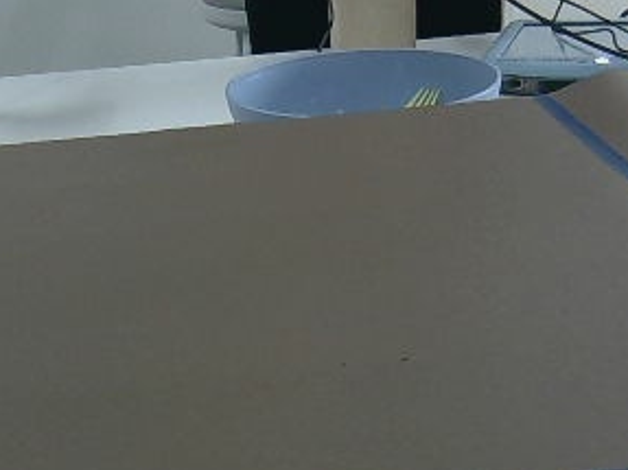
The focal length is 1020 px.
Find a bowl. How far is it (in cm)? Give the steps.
Location: (338, 79)
Endpoints: (226, 92), (498, 67)
Size in pixels = √((498 - 226)² + (92 - 67)²) = 273 px
Real size ≈ 19.8 cm
Distance = focal length × real size / size in pixels = 1020 × 19.8 / 273 = 74.0 cm
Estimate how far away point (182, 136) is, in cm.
61.4
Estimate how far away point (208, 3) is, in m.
1.839
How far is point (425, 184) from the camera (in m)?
0.514
